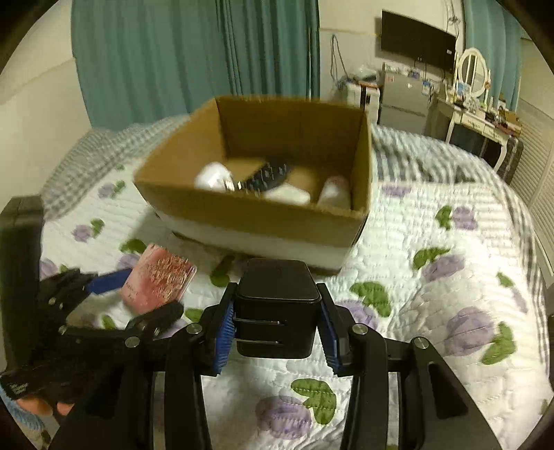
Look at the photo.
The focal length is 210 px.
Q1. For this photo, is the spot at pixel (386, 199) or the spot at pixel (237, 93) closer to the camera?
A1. spot at pixel (386, 199)

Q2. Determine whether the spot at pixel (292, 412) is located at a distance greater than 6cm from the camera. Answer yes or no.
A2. yes

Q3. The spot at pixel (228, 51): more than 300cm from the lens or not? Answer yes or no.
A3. no

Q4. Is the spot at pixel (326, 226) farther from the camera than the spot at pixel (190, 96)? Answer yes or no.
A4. no

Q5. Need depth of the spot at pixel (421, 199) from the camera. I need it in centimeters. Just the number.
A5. 25.6

